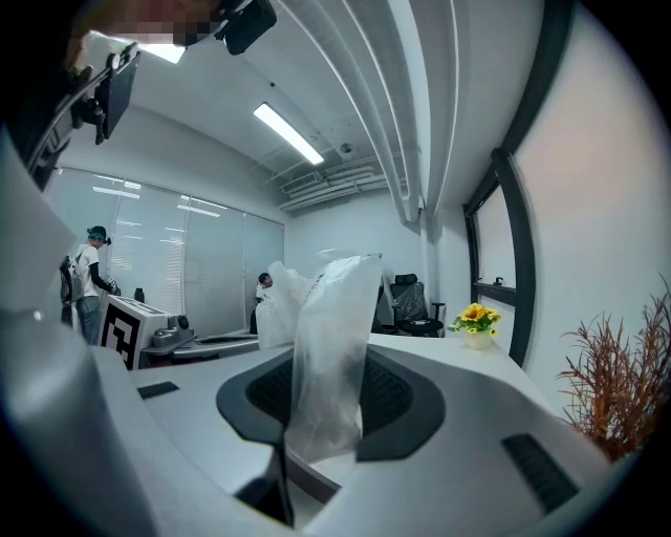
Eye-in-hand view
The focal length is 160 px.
Of point [444, 335] and point [413, 169], the one in front from the camera's view is point [413, 169].
The estimated distance from point [450, 143] to point [413, 169] is 1.4 feet.
Point [290, 201] and point [195, 269] are 7.8 feet apart.
In terms of distance to the camera, between point [433, 130] and point [290, 201] the larger belongs to point [290, 201].
Along the camera's viewing axis, point [195, 269] is 6.8 feet out.
